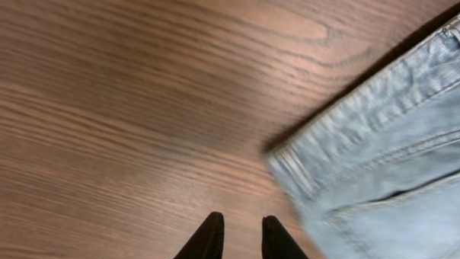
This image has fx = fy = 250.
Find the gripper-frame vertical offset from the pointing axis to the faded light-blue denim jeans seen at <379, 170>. Down by 2.2 inches.
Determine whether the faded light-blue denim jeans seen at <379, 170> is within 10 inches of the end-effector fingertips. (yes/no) Yes.
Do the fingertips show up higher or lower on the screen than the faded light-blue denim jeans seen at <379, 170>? Lower.
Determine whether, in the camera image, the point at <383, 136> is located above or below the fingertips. Above.
